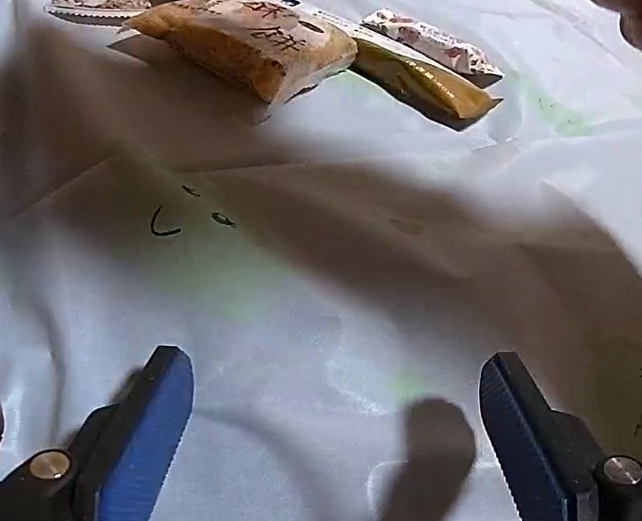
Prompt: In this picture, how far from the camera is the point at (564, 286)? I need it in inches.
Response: Around 7.2 inches.

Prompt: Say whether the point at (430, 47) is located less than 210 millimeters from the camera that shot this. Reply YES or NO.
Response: NO

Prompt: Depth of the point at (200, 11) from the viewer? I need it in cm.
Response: The point at (200, 11) sits about 21.6 centimeters away.

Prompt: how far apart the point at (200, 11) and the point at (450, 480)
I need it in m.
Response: Just about 0.203 meters.

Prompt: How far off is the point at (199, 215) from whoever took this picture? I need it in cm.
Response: About 15.8 centimeters.

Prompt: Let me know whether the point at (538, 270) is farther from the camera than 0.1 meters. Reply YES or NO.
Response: YES

